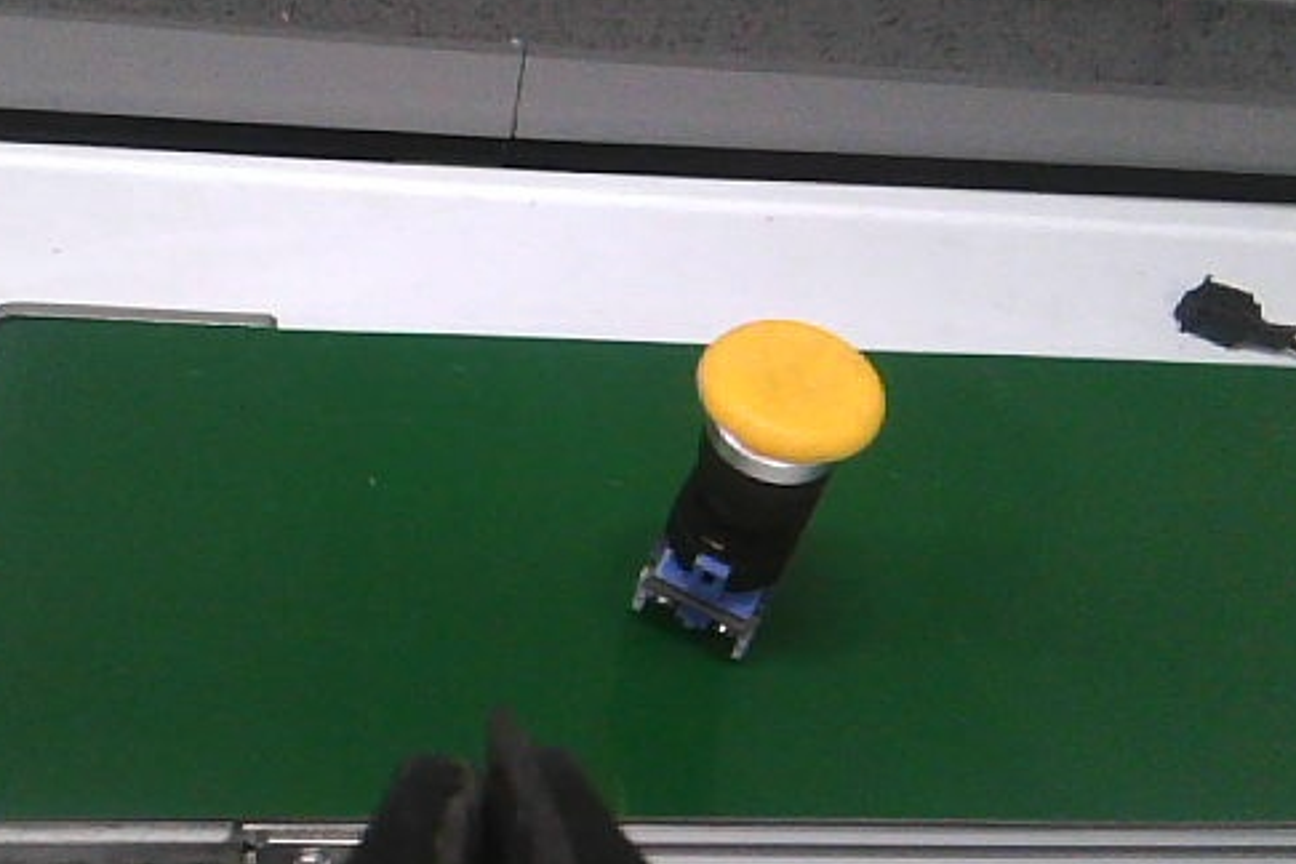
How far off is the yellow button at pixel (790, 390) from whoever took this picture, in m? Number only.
0.266
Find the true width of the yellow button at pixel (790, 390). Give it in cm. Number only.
3.7
